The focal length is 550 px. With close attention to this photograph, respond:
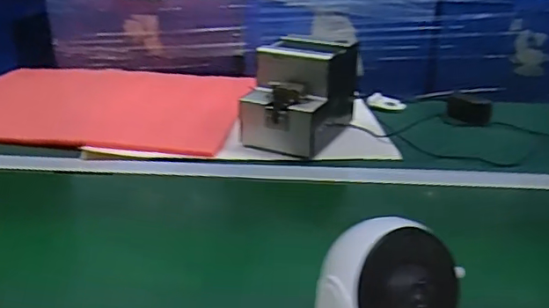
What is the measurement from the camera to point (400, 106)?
106.6 cm

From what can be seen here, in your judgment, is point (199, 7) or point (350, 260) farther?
point (199, 7)

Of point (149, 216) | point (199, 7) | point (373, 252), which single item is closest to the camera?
point (373, 252)

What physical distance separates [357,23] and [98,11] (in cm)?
54.1

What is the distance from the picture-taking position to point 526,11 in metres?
1.154

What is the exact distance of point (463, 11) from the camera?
1.158 metres

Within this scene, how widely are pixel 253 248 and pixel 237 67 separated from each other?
41.6 cm

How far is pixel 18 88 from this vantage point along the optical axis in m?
1.119

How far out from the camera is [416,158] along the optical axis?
85.3 cm

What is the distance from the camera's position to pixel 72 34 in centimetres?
118.1

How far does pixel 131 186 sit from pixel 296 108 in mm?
651

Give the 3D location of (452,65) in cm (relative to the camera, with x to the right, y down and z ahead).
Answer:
(39.1, -19.4, 121.5)

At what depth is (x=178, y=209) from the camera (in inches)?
51.92

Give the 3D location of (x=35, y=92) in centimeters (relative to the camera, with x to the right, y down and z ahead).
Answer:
(-48.8, -12.5, 113.2)

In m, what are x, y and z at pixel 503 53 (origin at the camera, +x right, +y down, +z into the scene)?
(0.499, -0.219, 1.207)

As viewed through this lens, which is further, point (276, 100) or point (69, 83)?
point (69, 83)

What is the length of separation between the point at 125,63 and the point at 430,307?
96.4cm

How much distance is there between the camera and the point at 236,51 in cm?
122.0

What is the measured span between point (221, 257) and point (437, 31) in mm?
700

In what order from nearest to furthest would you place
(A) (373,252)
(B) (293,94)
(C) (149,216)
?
(A) (373,252) → (B) (293,94) → (C) (149,216)

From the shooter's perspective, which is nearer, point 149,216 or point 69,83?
point 69,83

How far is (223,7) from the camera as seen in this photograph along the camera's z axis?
3.831ft

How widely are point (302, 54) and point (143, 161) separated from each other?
0.953 feet
